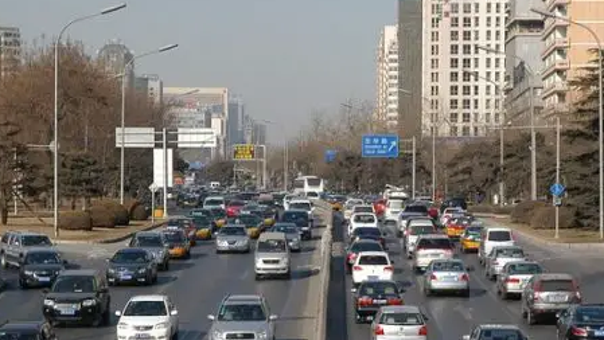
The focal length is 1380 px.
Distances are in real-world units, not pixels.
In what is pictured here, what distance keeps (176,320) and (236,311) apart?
135 inches

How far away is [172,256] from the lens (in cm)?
6153

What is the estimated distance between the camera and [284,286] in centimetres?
4923

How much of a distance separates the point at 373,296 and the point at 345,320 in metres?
1.70

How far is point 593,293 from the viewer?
4692 cm

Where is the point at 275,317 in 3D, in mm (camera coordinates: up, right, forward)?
(-3540, -644, 32891)

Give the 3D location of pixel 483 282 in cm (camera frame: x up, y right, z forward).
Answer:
(-425, 683, 5161)

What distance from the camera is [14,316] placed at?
4085cm

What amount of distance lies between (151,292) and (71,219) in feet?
95.2

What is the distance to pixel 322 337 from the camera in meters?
32.5

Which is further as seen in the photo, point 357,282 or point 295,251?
point 295,251

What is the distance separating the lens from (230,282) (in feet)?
167

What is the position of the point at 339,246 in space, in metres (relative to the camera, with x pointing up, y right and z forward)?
(-3.60, 1.77, 64.54)

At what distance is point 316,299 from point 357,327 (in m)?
6.86

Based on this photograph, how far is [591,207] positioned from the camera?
79.0m

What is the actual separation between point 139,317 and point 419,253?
21226mm

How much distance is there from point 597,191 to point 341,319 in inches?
1631

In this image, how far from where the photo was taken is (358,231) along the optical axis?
63384 mm

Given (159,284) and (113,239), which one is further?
(113,239)

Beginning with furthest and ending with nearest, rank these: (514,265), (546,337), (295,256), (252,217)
(252,217), (295,256), (514,265), (546,337)

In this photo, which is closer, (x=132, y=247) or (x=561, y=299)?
(x=561, y=299)

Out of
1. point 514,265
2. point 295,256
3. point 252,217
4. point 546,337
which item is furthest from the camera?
point 252,217

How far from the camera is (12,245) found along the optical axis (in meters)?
57.2
